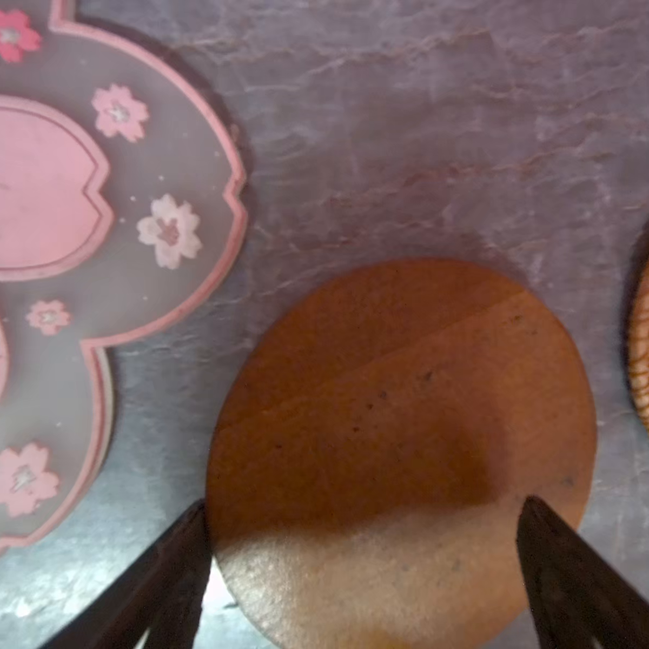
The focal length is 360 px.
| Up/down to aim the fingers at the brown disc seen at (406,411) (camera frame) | Up |
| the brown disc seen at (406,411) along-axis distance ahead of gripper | 1.1 centimeters |
